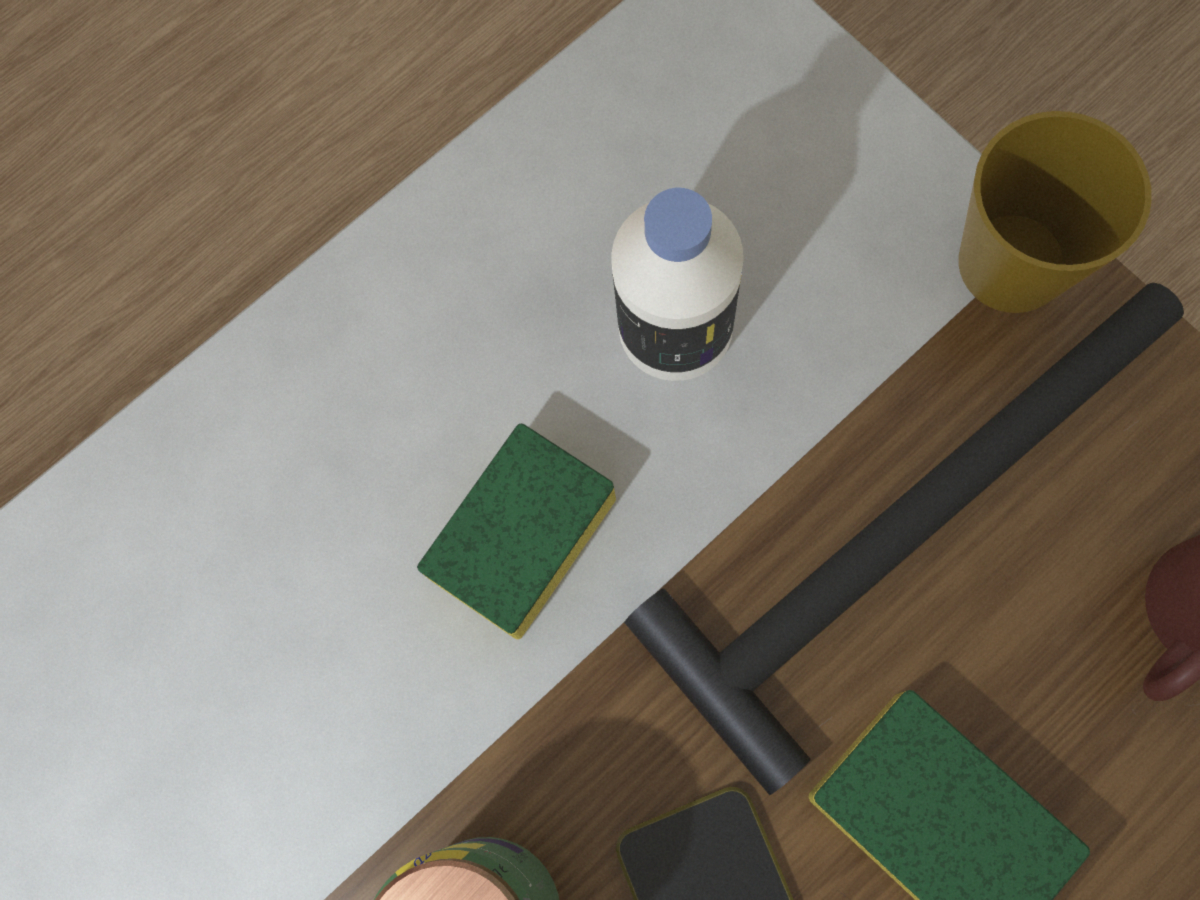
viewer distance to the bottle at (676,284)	22.6 inches.
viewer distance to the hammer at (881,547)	24.6 inches.
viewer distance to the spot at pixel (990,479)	25.1 inches.
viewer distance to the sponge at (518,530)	24.7 inches.
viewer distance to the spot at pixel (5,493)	55.9 inches.
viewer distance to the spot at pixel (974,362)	26.5 inches.
